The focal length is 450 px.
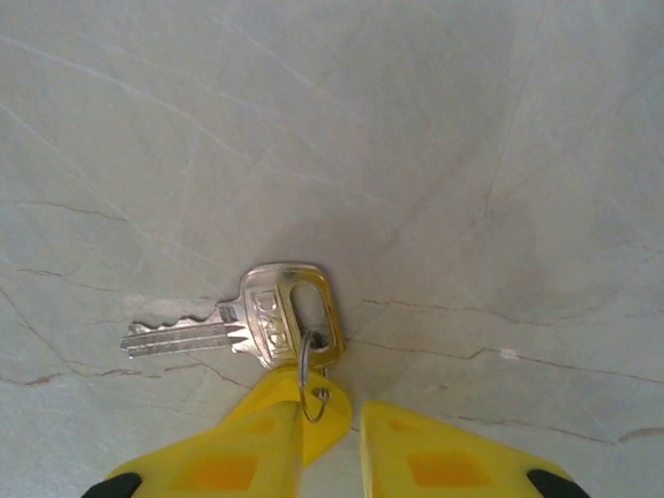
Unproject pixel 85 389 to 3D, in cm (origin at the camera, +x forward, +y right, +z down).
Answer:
(11.2, -6.2, 3.6)

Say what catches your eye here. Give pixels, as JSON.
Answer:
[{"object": "small ring", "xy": [315, 379]}]

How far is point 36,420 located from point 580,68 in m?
0.15

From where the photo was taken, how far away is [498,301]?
8.7 cm

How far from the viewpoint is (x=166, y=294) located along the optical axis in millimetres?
99

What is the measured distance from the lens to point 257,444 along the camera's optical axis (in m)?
0.07

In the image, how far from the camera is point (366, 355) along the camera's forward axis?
9.6 cm

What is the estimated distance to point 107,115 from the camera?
8.7 centimetres

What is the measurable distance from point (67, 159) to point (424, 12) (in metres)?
0.07

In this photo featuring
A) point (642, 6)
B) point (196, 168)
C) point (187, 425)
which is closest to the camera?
point (642, 6)

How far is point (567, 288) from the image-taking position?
8.4 cm

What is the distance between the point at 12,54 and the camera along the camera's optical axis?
0.09 metres

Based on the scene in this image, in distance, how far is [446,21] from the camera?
7.2cm

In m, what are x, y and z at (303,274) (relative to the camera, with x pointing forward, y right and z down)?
(0.091, -0.006, 0.005)

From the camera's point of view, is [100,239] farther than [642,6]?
Yes

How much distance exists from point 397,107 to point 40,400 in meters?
0.12

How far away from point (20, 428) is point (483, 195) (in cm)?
13.4

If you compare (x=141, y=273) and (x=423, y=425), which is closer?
(x=423, y=425)
